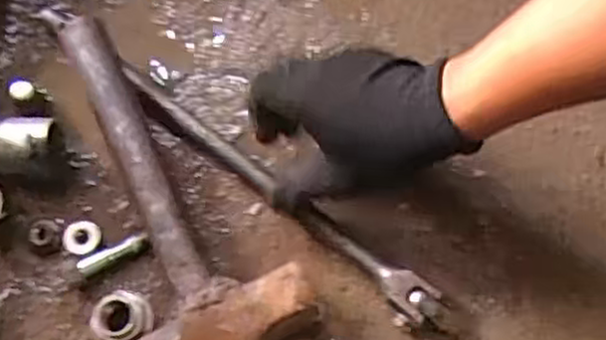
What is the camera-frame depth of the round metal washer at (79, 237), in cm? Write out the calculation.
Opposite edges: (62, 238), (102, 238)
Real size across the view ≈ 2.8 cm
Size in the image = 102 - 62 = 40 px
Focal length ≈ 760 px
Distance = focal length × real size / size in the image = 760 × 2.8 / 40 = 53.2 cm
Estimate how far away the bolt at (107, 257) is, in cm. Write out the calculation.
Opposite edges: (77, 273), (147, 239)
Real size across the view ≈ 5.4 cm
Size in the image = √((147 - 77)² + (273 - 239)²) = 78 px
Distance = focal length × real size / size in the image = 760 × 5.4 / 78 = 52.6 cm
